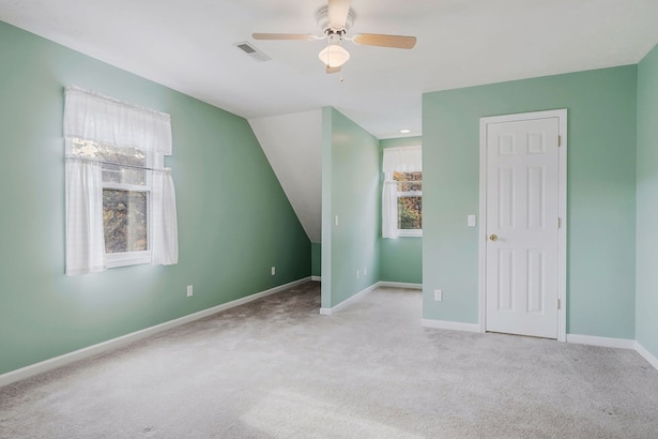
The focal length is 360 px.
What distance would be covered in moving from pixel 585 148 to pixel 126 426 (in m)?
4.14

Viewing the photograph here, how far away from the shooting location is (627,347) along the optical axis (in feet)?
10.5

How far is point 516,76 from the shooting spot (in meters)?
3.45

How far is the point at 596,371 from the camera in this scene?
107 inches

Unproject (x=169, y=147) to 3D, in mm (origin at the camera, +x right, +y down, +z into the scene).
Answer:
(-1628, -738, 3736)

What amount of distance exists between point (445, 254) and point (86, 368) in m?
3.38

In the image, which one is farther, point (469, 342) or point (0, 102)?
point (469, 342)

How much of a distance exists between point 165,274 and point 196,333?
70 centimetres

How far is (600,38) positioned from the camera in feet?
8.79

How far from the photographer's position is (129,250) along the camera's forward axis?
350 centimetres

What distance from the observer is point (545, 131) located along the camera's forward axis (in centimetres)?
345

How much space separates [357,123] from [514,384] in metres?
3.79

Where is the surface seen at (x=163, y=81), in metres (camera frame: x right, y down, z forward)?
(-1.66, -1.37, 3.66)

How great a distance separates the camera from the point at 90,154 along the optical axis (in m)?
3.11

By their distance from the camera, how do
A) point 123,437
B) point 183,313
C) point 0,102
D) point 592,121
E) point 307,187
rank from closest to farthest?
point 123,437
point 0,102
point 592,121
point 183,313
point 307,187

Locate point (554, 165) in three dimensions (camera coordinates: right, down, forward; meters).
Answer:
(2.13, -0.51, 3.40)

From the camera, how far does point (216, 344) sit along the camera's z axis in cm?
336

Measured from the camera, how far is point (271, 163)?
5.48 m

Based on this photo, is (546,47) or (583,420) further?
(546,47)

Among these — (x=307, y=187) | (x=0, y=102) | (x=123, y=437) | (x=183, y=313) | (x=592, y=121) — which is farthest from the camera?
(x=307, y=187)

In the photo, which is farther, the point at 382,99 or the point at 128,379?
the point at 382,99

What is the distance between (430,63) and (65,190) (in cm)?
318

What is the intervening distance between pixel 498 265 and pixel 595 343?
1.05 meters
